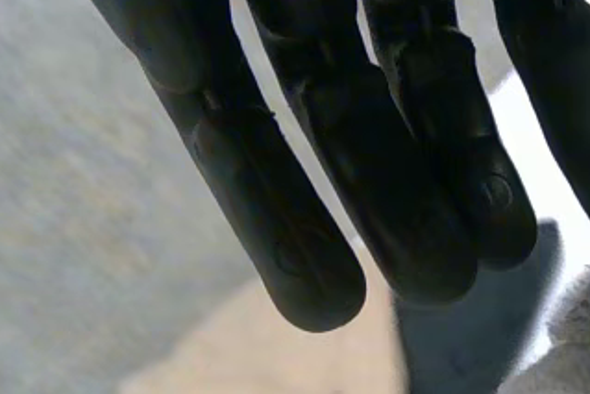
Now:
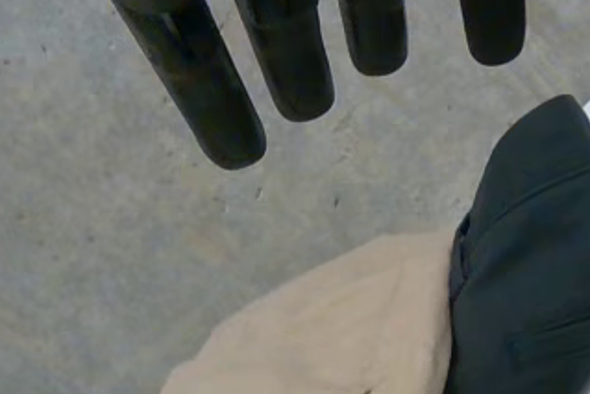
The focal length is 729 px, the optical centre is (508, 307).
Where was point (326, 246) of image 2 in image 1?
[231, 257]
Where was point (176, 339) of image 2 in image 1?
[86, 350]
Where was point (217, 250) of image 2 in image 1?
[125, 264]
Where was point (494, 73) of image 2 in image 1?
hidden
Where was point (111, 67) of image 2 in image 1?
[14, 90]
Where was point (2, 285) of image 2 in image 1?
out of view
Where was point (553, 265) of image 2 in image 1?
[480, 290]
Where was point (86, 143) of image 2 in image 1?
out of view
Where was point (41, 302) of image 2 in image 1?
out of view
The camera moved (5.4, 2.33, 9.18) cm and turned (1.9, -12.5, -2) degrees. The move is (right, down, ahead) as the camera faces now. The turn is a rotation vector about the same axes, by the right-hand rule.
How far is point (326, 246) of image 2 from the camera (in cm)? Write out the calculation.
Same point in image 1: (231, 257)
Lens distortion: small
Without the rotation = (231, 257) rotated by (-1.9, 12.5, 2) degrees = (403, 277)
Shift in x = 403 - 326 = 77 px
Pixels from centre = 403 - 508 = -105 px
Depth = (focal length * move right - pixels from centre * move ahead) / shift = (729 * 5.4 - (-105) * 9.18) / 77 = (3936.6 - (-963.9)) / 77 = 4900.5 / 77 = 63.6 cm
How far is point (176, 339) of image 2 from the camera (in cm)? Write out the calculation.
Same point in image 1: (86, 350)
Lens distortion: small
Without the rotation = (86, 350) rotated by (-1.9, 12.5, 2) degrees = (275, 358)
Shift in x = 275 - 176 = 99 px
Pixels from centre = 275 - 508 = -233 px
Depth = (focal length * move right - pixels from centre * move ahead) / shift = (729 * 5.4 - (-233) * 9.18) / 99 = (3936.6 - (-2138.94)) / 99 = 6075.54 / 99 = 61.4 cm
